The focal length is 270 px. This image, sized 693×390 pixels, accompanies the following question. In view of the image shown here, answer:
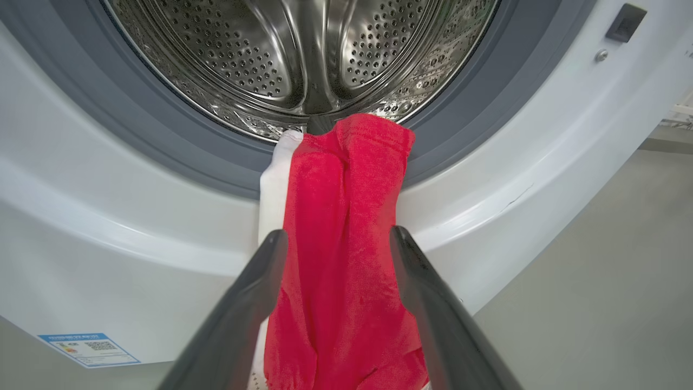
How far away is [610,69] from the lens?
181 mm

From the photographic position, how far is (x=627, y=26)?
0.161m

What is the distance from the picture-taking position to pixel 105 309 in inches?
9.60

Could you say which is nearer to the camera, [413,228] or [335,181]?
[335,181]

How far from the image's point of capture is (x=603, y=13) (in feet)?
0.509

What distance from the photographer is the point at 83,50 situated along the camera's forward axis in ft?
0.419

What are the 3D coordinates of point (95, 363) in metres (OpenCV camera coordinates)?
(-0.328, 0.228, 0.326)

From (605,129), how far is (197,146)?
302 millimetres

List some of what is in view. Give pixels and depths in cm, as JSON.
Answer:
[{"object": "clothes", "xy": [335, 216], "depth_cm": 18.7}]

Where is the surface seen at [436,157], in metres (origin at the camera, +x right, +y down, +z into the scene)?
(0.073, -0.025, 0.214)

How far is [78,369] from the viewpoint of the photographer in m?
0.322

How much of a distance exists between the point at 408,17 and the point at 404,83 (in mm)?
99

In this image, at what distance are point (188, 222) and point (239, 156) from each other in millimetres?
68

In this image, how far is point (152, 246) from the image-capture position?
20.4 centimetres

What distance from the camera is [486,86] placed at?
0.193m

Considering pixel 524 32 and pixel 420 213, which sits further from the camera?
pixel 420 213

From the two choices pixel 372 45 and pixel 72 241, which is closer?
pixel 72 241

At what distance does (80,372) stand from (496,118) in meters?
0.560
